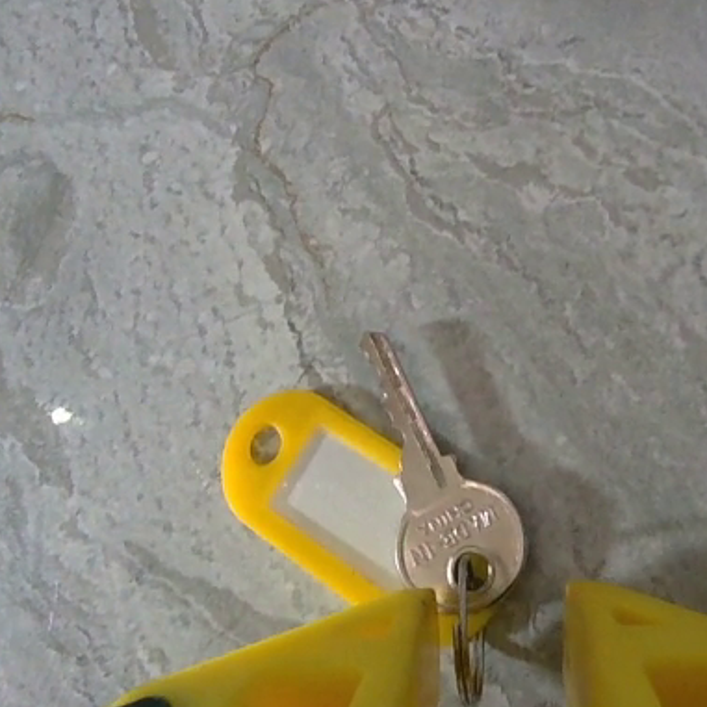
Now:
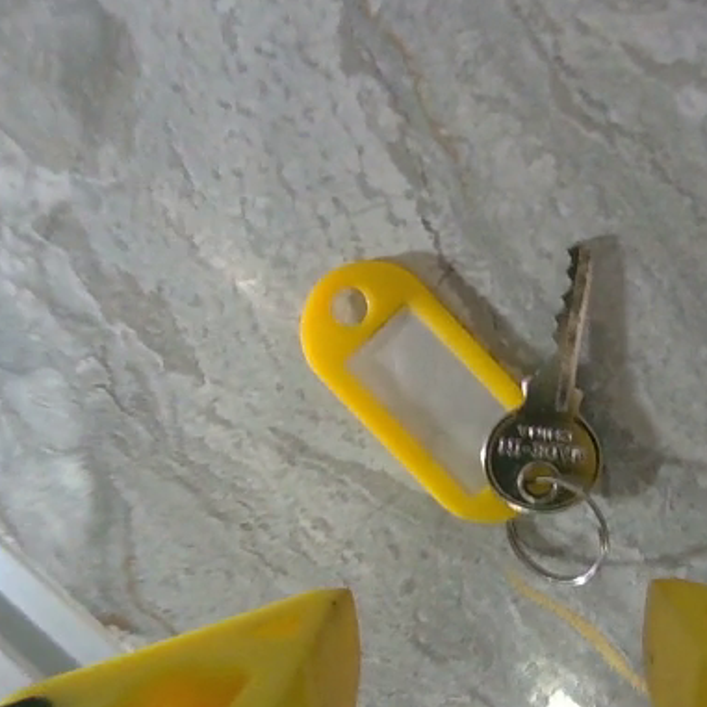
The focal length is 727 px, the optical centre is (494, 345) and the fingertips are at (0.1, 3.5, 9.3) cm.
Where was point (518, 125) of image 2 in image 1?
[377, 231]
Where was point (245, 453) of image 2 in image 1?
[96, 571]
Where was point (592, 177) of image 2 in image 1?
[443, 270]
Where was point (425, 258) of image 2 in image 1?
[288, 358]
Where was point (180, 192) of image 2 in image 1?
[86, 311]
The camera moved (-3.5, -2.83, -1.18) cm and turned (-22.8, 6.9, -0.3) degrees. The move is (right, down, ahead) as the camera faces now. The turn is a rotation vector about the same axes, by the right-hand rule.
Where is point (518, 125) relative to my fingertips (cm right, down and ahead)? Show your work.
In image 1: (377, 231)
Lens distortion: small
Corrected for the turn = (377, 231) rotated by (22.8, -6.9, 0.3) degrees = (258, -115)
Parallax in x = 258 - 518 = -260 px
Pixels from centre = 258 - 494 = -236 px
Depth = (focal length · move right - pixels from centre · move ahead) / parallax = (727 · (-3.5) - (-236) · (-1.18)) / (-260) = (-2544.5 - 278.48) / (-260) = -2822.98 / (-260) = 10.9 cm
Right of the camera = (x - centre x) · depth / focal length = (518 - 494) · 10.9 / 727 = 0.4 cm
Down from the camera = (y - centre y) · depth / focal length = (125 - 345) · 10.9 / 727 = -3.3 cm
Offset = (right, down, depth) - fingertips = (0.4, -3.3, 10.9) - (0.1, 3.5, 9.3) = (0.3, -6.8, 1.6) cm
If I closed now, would that point be between the fingertips? no
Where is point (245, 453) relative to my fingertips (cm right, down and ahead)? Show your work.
In image 1: (96, 571)
Lens distortion: small
Corrected for the turn = (96, 571) rotated by (22.8, -6.9, 0.3) degrees = (-7, 277)
Parallax in x = -7 - 245 = -252 px
Pixels from centre = -7 - 494 = -501 px
Depth = (focal length · move right - pixels from centre · move ahead) / parallax = (727 · (-3.5) - (-501) · (-1.18)) / (-252) = (-2544.5 - 591.18) / (-252) = -3135.68 / (-252) = 12.4 cm
Right of the camera = (x - centre x) · depth / focal length = (245 - 494) · 12.4 / 727 = -4.2 cm
Down from the camera = (y - centre y) · depth / focal length = (453 - 345) · 12.4 / 727 = 1.8 cm
Offset = (right, down, depth) - fingertips = (-4.2, 1.8, 12.4) - (0.1, 3.5, 9.3) = (-4.3, -1.7, 3.1) cm
If I closed now, would that point be between the fingertips? no
